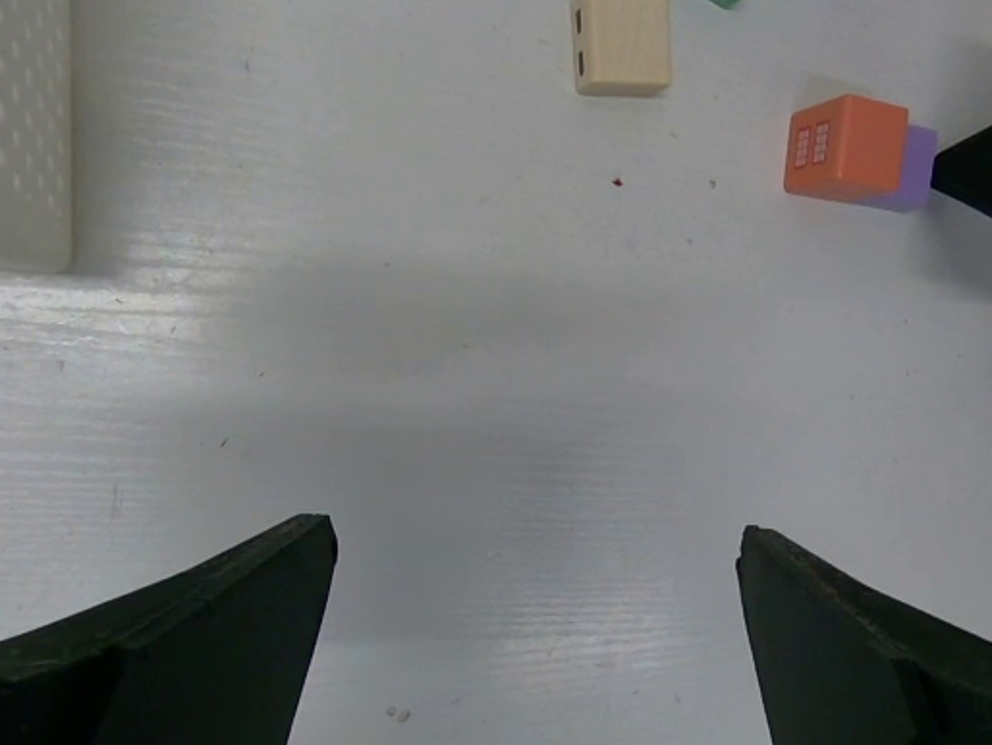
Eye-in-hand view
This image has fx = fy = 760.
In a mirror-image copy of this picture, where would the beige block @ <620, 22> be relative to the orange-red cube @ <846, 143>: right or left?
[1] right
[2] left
[1]
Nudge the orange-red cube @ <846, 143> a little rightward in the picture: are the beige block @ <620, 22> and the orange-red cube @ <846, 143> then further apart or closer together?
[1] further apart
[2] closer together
[1]
